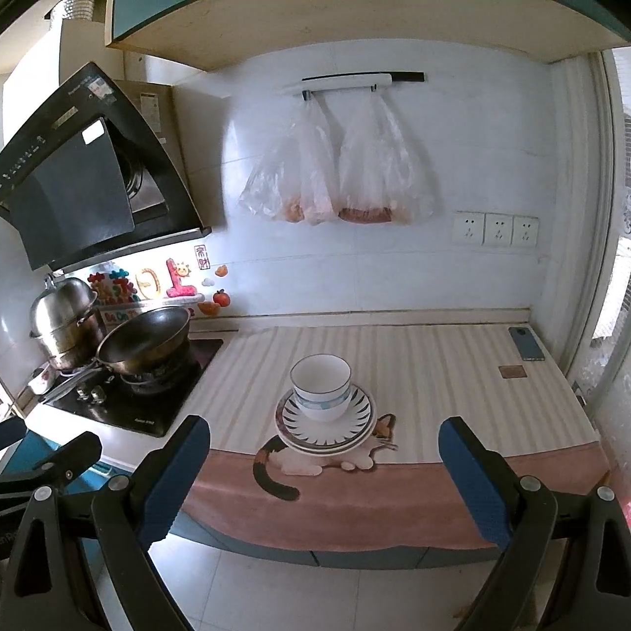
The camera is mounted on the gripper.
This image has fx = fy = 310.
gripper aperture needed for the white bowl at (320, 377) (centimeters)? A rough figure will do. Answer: Something like 11 cm.
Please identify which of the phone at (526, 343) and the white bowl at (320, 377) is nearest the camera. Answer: That's the white bowl.
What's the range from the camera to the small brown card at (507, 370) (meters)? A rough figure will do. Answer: About 0.69 m from the camera.
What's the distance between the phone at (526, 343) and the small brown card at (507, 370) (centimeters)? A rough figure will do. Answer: Around 16 cm, point to point.
